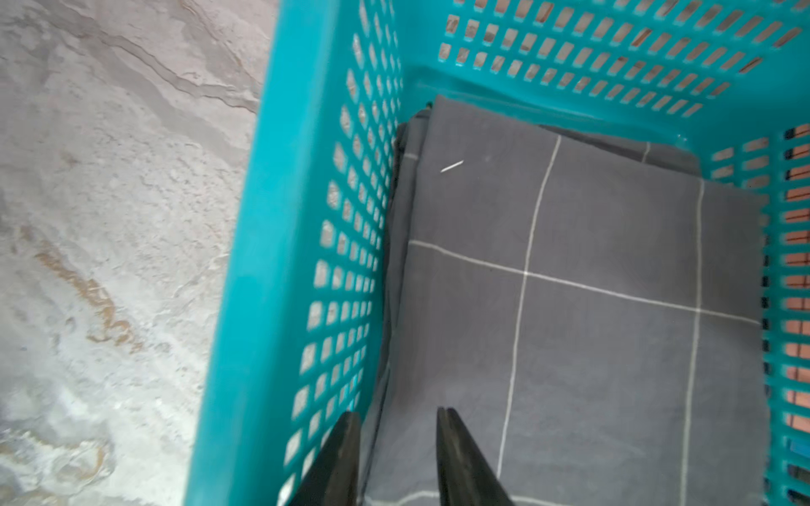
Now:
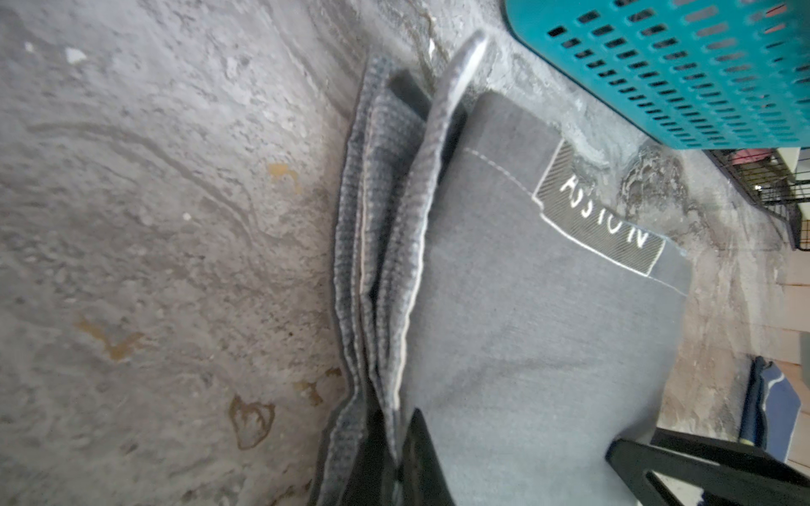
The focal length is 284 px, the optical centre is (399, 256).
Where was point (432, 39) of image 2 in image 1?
out of view
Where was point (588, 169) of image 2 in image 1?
out of view
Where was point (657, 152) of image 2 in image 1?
out of view
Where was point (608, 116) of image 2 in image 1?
out of view
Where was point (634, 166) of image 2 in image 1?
out of view
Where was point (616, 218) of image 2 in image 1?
out of view
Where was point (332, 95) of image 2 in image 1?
out of view
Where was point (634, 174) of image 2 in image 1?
out of view
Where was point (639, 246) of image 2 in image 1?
out of view
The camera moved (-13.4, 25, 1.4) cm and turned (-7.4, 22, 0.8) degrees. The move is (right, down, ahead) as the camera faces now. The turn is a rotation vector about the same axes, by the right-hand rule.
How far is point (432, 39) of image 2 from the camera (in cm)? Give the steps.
In image 1: out of view, so can't triangulate
Depth by eye ~ 11.7 cm
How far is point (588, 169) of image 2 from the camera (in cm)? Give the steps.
In image 1: out of view, so can't triangulate
Depth by eye ~ 16.9 cm
